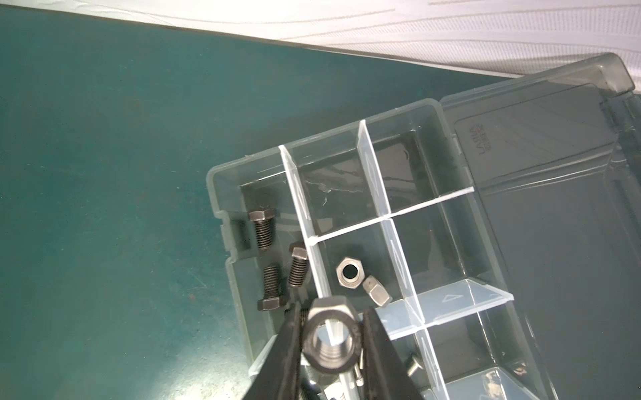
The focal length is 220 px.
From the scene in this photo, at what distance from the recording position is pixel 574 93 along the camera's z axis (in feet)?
0.741

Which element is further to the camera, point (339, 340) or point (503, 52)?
point (503, 52)

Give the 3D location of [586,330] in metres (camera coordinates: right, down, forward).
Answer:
(0.231, 0.116, 0.200)

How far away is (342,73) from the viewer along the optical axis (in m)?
0.246

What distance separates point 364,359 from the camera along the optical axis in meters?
0.068

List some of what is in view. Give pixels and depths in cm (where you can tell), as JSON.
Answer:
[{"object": "shiny silver hexagonal nut", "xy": [329, 341], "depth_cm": 7.4}, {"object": "clear grey plastic organizer box", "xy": [221, 180]}, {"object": "translucent divider", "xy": [302, 207]}]

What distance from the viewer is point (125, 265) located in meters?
0.226

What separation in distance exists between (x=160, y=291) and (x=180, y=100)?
0.189m

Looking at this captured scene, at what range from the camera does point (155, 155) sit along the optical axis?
241mm

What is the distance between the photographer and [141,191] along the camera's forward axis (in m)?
0.236

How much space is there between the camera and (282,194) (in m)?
0.225

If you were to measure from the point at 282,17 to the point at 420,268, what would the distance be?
283 mm

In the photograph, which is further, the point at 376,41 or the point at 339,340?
the point at 376,41

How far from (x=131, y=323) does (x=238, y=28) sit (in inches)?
12.30

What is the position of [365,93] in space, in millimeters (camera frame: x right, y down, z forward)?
(40, -99, 240)

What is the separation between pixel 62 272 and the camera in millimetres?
228

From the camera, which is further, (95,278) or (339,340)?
(95,278)

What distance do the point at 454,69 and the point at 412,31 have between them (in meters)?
0.058
